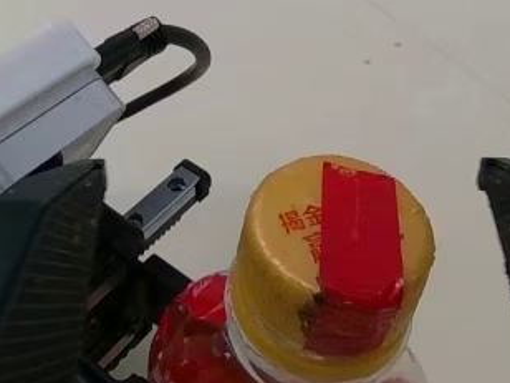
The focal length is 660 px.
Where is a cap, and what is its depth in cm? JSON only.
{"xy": [335, 256], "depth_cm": 9.7}
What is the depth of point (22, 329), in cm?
6.9
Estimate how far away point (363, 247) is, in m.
0.10
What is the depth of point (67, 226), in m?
0.08
